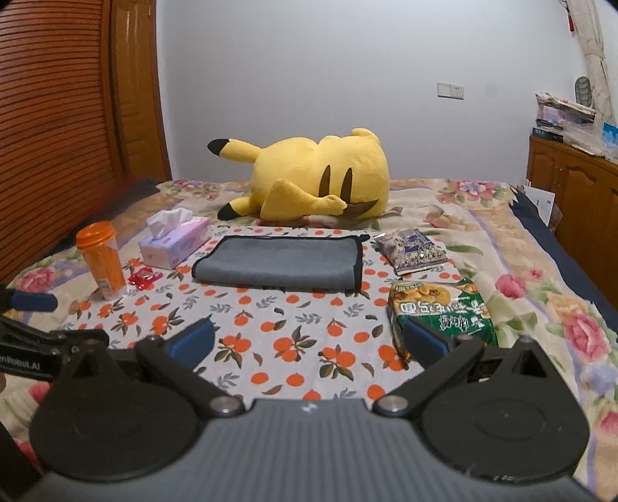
By my estimate, the spot at (270, 72) is 156.7 cm from the camera.
From the viewpoint of this photo, the spot at (123, 309) is 43.2 cm away.
Along the optical axis, the spot at (280, 334) lies beyond the spot at (478, 346) by 30.8 cm.
